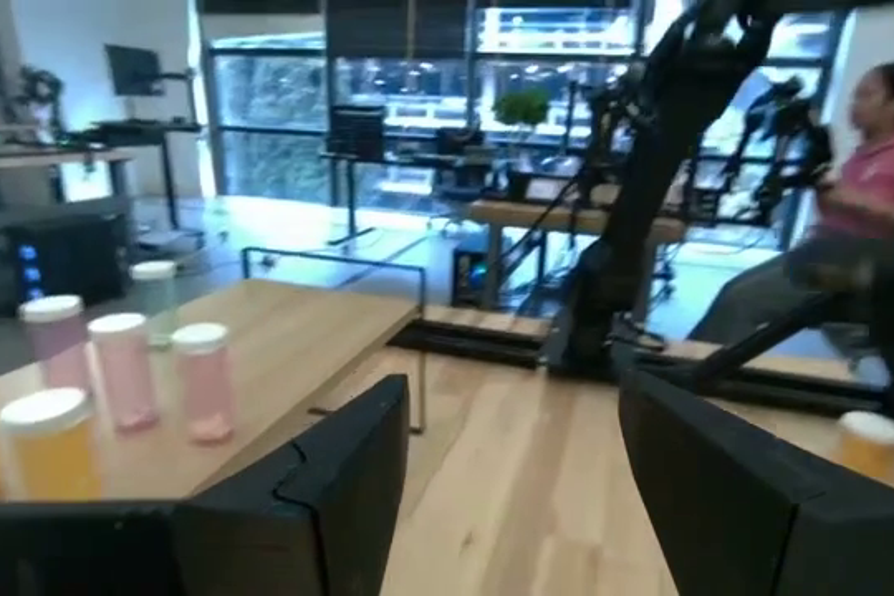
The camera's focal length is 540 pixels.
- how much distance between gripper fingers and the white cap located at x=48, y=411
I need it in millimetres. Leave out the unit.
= 194
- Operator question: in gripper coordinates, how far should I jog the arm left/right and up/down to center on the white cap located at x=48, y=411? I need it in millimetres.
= left: 169, down: 53
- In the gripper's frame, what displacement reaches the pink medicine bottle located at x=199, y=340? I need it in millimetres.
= left: 144, down: 54, forward: 149
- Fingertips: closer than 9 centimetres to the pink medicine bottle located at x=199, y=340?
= No
